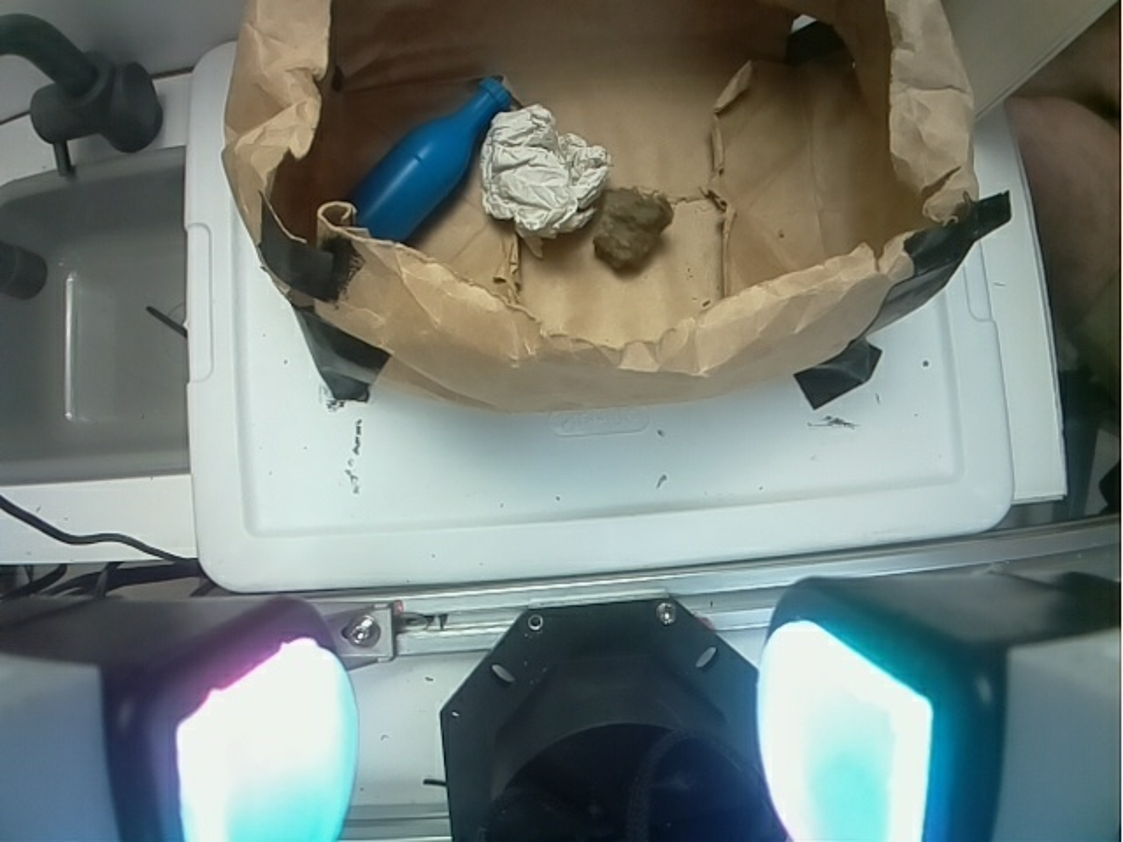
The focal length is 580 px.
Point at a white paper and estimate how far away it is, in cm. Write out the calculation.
Location: (543, 167)
Endpoints: (485, 143), (593, 215)
Size in the image = √((593 - 485)² + (215 - 143)²) = 130 px
Actual size ≈ 6.0 cm
Distance from the camera = focal length · actual size / size in the image = 580 · 6.0 / 130 = 26.8 cm
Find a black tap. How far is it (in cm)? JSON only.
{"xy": [81, 88], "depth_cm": 27.4}
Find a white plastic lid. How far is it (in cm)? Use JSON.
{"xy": [579, 493], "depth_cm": 28.3}
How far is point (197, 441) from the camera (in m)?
0.29
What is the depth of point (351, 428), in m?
0.29
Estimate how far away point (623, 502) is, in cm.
28.3
